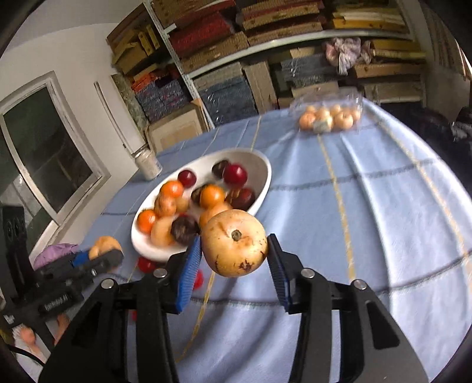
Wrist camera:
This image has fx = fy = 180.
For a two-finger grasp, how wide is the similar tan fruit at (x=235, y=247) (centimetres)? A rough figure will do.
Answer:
4 centimetres
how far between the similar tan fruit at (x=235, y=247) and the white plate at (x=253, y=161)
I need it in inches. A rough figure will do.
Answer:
9 inches
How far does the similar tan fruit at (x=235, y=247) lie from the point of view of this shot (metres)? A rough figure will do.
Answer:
0.11 metres
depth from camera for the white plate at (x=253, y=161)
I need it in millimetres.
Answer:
309 millimetres
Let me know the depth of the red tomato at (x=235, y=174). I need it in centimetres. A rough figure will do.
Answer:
28 centimetres
